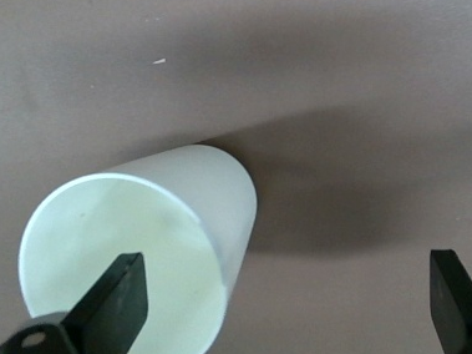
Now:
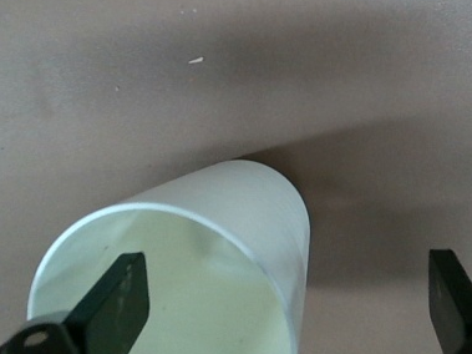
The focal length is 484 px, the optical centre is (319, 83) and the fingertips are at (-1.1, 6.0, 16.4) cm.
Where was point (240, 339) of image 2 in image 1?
[195, 291]
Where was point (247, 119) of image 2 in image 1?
[205, 109]
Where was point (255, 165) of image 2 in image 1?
[212, 148]
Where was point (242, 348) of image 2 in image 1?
[196, 297]
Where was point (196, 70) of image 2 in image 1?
[159, 69]
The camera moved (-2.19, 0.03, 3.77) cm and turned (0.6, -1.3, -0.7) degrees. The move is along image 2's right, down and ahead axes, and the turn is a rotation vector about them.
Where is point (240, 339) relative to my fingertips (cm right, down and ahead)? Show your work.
Match in image 1: (195, 291)
Lens distortion: small
With the camera's turn undone = (195, 291) rotated by (-0.6, 1.3, 0.7) degrees = (204, 294)
Parallax in y = 294 - 339 = -45 px
Pixels from centre = 294 - 83 = 211 px
Depth = (focal length * move down - pixels from centre * move ahead) / parallax = (484 * 0.03 - 211 * 3.77) / (-45) = (14.52 - 795.47) / (-45) = -780.95 / (-45) = 17.4 cm
Right of the camera: about -2.8 cm
Down from the camera: about 9.4 cm
From the fingertips = (right, down, depth) - fingertips = (-2.8, 9.4, 17.4) - (-1.1, 6.0, 16.4) = (-1.7, 3.4, 1.0) cm
Would closing now pinch that exact spot? no
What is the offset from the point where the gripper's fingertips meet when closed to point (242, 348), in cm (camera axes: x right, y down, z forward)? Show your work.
Match in image 1: (196, 297)
Lens distortion: small
With the camera's turn undone = (196, 297) rotated by (-0.6, 1.3, 0.7) degrees = (204, 300)
Parallax in y = 300 - 348 = -48 px
Pixels from centre = 300 - 83 = 217 px
Depth = (focal length * move down - pixels from centre * move ahead) / parallax = (484 * 0.03 - 217 * 3.77) / (-48) = (14.52 - 818.09) / (-48) = -803.57 / (-48) = 16.7 cm
Right of the camera = (x - centre x) * depth / focal length = (242 - 319) * 16.7 / 484 = -2.7 cm
Down from the camera = (y - centre y) * depth / focal length = (348 - 83) * 16.7 / 484 = 9.1 cm
From the fingertips = (right, down, depth) - fingertips = (-2.7, 9.1, 16.7) - (-1.1, 6.0, 16.4) = (-1.6, 3.1, 0.3) cm
Would closing now pinch that exact spot? no
